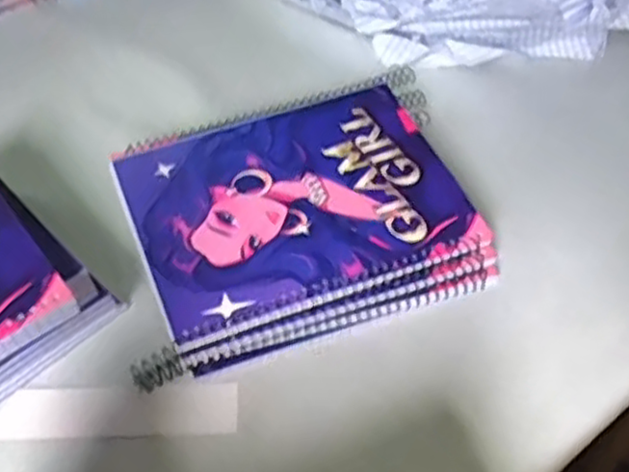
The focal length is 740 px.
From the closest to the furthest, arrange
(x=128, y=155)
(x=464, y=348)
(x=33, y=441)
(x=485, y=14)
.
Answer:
(x=33, y=441)
(x=464, y=348)
(x=128, y=155)
(x=485, y=14)

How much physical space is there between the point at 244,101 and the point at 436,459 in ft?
1.086

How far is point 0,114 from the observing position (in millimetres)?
557

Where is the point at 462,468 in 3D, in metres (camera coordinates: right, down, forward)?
(0.077, 0.121, 0.386)

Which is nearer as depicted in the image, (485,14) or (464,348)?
(464,348)

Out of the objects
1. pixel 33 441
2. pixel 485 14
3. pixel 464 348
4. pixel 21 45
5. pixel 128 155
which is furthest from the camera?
pixel 21 45

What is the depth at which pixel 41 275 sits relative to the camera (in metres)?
0.366

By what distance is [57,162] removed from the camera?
52.5 centimetres

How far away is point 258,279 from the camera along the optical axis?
1.367ft

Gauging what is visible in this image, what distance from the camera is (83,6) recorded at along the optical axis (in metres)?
0.646

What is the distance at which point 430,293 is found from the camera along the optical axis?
0.443 metres

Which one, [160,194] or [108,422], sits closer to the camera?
[108,422]

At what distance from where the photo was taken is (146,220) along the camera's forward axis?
441 mm

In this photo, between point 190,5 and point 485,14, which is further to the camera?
point 190,5

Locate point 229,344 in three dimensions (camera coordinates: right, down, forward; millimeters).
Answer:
(-47, 60, 402)

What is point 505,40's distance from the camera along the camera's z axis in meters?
0.576

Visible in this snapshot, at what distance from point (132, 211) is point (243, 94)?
191mm

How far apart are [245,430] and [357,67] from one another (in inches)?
12.52

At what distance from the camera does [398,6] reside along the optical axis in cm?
55.9

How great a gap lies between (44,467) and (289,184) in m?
0.215

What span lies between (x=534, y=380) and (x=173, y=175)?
250 millimetres

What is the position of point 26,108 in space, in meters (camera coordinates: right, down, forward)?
(-0.222, -0.098, 0.559)

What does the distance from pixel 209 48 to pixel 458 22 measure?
0.207 meters
